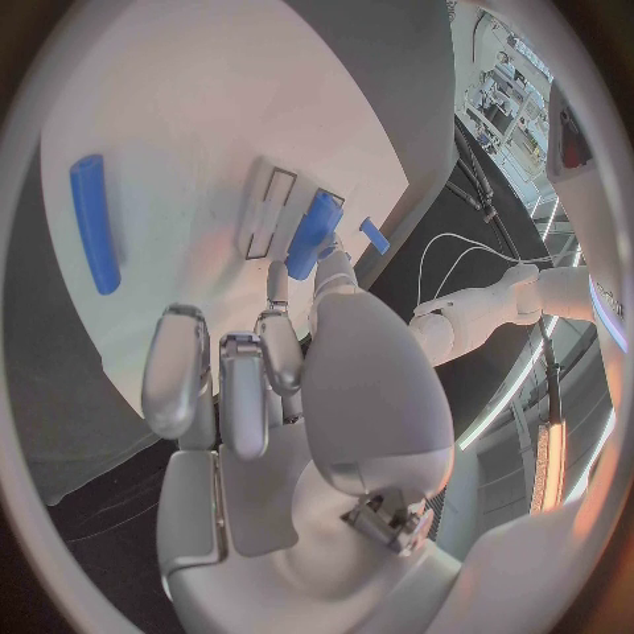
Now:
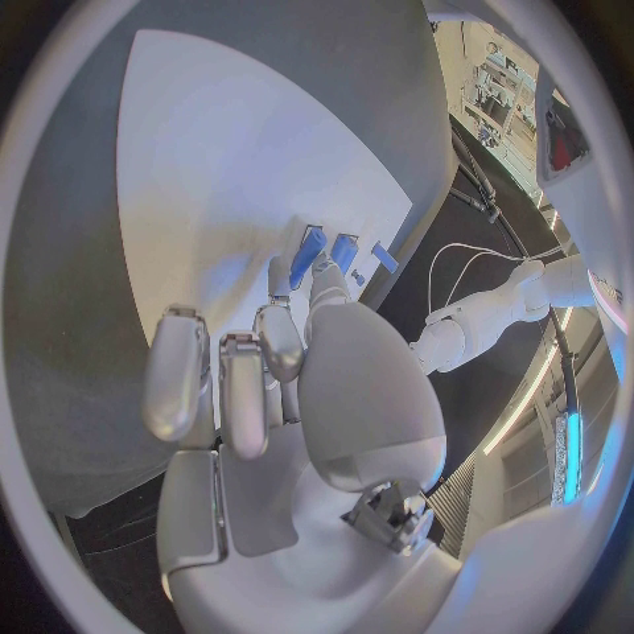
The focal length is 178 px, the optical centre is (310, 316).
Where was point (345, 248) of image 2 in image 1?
[330, 210]
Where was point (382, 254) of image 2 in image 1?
[373, 232]
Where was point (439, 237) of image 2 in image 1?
[432, 227]
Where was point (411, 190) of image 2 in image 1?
[409, 168]
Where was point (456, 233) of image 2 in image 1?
[450, 225]
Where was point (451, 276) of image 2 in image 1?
[442, 268]
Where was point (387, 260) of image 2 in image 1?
[378, 240]
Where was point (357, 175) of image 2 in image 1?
[350, 129]
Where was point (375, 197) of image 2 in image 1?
[370, 163]
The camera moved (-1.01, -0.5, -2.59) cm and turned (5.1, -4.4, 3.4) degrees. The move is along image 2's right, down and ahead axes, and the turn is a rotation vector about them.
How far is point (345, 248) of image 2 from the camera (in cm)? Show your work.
In image 1: (330, 210)
Lens distortion: too large to triangulate
Depth ≈ 15.6 cm
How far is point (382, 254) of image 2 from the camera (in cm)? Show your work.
In image 1: (373, 232)
Lens distortion: too large to triangulate
Depth ≈ 24.7 cm
